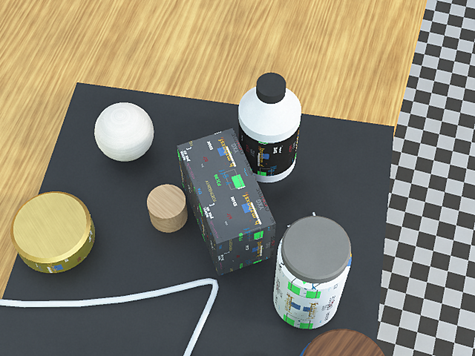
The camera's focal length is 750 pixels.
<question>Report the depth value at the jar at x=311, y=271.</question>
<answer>Approximately 66.2 cm</answer>
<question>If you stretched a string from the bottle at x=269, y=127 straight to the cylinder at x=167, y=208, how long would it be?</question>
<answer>Approximately 14.1 cm</answer>
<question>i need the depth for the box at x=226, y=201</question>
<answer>Approximately 75.7 cm</answer>
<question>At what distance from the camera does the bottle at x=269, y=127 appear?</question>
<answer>Approximately 77.3 cm</answer>
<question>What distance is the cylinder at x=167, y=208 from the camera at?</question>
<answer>Approximately 80.8 cm</answer>
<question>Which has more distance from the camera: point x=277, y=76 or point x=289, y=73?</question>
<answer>Point x=289, y=73</answer>
